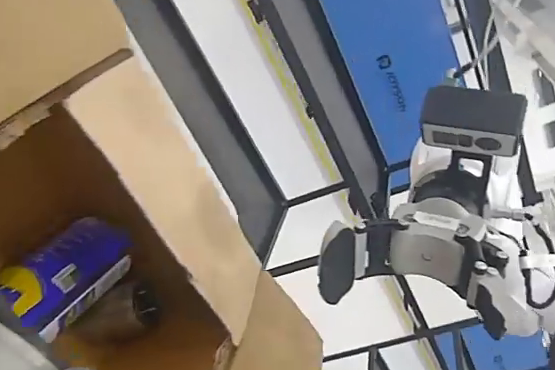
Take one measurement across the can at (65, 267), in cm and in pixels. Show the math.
Physical size ≈ 6.0 cm
Opposite edges: (49, 242), (91, 305)
Size in the image = √((91 - 49)² + (305 - 242)²) = 76 px
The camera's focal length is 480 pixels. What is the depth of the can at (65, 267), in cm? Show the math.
Depth = focal length · physical size / size in the image = 480 · 6.0 / 76 = 37.9 cm
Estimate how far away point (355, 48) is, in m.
2.945
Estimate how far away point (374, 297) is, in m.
3.350
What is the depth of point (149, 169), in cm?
34.7
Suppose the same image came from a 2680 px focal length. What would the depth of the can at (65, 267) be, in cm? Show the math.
Depth = focal length · physical size / size in the image = 2680 · 6.0 / 76 = 211.6 cm
